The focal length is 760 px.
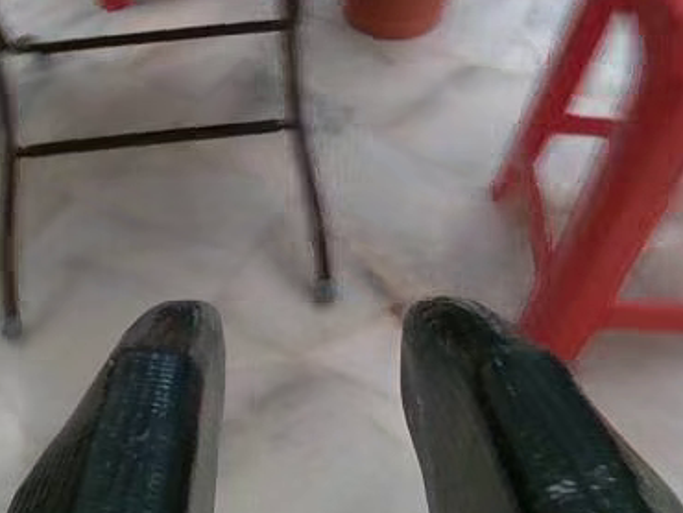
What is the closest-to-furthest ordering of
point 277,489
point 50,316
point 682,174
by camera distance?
1. point 682,174
2. point 277,489
3. point 50,316

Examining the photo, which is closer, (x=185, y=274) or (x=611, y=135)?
(x=611, y=135)

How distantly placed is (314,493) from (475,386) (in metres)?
0.80

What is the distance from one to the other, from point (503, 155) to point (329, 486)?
59.0cm

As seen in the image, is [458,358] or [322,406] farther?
[322,406]

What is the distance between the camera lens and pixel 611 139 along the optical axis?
748 mm

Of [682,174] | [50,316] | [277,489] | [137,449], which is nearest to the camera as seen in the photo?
[137,449]

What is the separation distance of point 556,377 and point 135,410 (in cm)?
3.9

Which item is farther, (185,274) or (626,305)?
(185,274)

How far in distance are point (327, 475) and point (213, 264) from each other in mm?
337

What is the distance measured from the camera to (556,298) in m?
0.85

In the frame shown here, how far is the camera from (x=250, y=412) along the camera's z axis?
883 mm

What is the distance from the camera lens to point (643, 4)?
712 mm

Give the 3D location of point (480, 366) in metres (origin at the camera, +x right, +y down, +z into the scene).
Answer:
(0.013, 0.011, 0.075)

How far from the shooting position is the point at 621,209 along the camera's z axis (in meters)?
0.75

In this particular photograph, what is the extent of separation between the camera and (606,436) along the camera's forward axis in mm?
66

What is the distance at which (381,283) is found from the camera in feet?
3.31

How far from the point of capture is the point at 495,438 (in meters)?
0.07

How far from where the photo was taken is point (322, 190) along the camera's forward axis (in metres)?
1.12

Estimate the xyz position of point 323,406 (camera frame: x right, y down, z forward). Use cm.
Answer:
(-2.1, 17.9, 89.0)

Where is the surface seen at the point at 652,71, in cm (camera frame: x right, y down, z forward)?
(26.6, -15.9, 68.3)

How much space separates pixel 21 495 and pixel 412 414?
2.08 inches

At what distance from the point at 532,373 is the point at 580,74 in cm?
91.3
